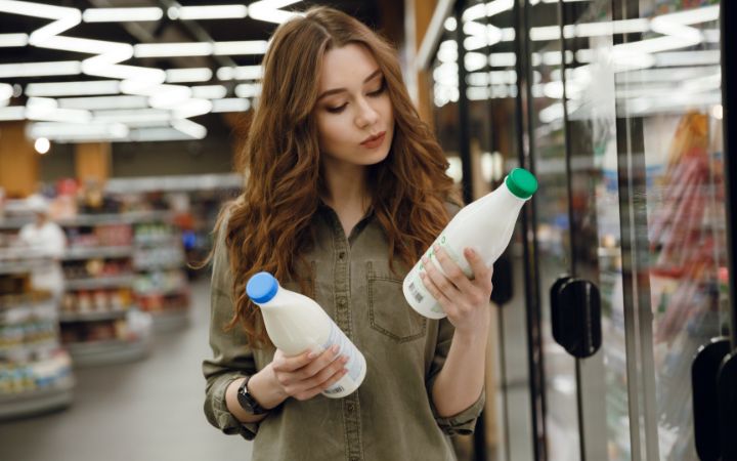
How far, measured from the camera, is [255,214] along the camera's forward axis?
1.39m

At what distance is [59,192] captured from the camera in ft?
37.1

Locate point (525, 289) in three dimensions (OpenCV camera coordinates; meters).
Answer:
(0.52, 0.19, 2.35)

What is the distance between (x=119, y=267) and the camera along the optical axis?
9.35 m

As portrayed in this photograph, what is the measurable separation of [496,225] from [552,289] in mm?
826

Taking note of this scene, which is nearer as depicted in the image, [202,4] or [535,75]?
[535,75]

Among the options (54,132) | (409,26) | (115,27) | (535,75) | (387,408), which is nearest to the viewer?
(387,408)

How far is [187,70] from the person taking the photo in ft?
35.2

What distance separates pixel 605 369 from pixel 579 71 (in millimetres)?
785

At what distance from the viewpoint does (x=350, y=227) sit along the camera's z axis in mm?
1405

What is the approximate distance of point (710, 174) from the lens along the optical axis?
113 cm

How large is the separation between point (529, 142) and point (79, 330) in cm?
782

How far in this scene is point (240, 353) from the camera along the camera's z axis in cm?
140

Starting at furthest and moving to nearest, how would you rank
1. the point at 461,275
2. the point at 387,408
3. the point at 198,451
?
the point at 198,451 → the point at 387,408 → the point at 461,275

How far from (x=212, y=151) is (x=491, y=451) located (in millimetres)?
20493

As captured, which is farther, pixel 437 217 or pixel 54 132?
pixel 54 132

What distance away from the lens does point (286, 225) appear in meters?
1.34

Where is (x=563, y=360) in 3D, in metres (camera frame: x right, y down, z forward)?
(0.72, 0.48, 2.62)

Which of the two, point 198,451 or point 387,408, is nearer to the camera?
point 387,408

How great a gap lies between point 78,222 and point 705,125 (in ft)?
31.2

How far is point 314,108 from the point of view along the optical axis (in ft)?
4.25

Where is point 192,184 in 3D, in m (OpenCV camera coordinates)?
(-5.43, -1.41, 21.98)

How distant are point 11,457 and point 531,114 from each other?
15.1 feet
